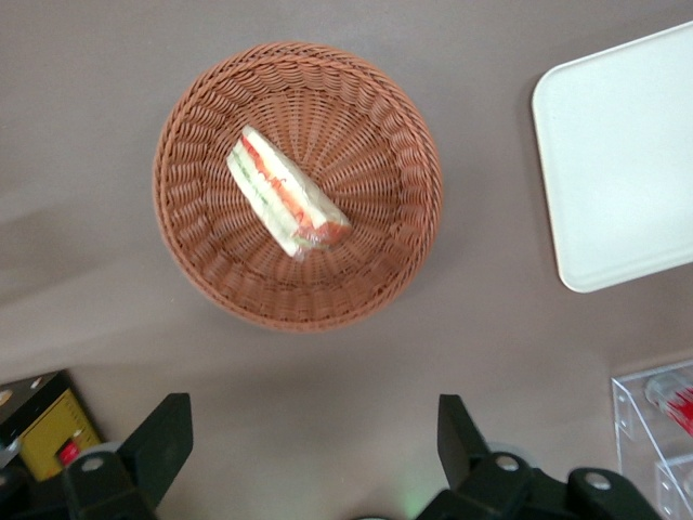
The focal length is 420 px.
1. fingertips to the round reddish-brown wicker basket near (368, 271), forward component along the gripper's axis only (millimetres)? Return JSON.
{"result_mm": 329}
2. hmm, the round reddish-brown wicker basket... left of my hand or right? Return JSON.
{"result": "right"}
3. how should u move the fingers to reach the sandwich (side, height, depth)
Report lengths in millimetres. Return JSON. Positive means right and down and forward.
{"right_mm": -44, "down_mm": -78, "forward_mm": 230}
